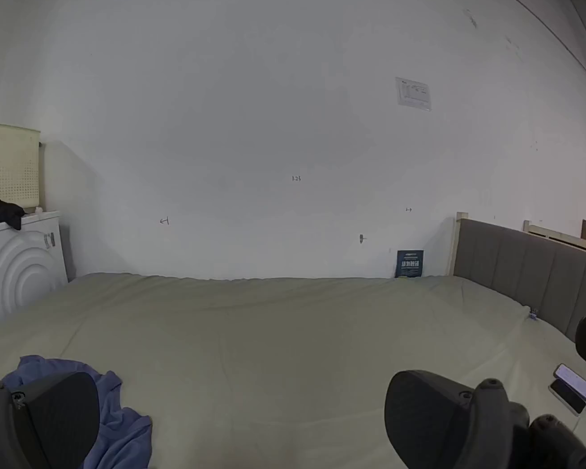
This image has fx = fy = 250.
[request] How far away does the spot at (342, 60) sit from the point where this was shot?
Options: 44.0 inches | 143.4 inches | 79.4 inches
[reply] 44.0 inches
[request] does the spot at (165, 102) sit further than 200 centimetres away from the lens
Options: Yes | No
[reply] No
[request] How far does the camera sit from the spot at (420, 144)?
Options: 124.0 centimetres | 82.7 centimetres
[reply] 124.0 centimetres
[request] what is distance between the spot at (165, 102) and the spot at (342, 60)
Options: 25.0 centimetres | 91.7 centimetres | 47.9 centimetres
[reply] 91.7 centimetres
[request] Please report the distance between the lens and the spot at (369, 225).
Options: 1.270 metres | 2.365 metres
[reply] 1.270 metres
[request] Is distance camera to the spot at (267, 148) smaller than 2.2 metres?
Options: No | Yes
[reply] Yes
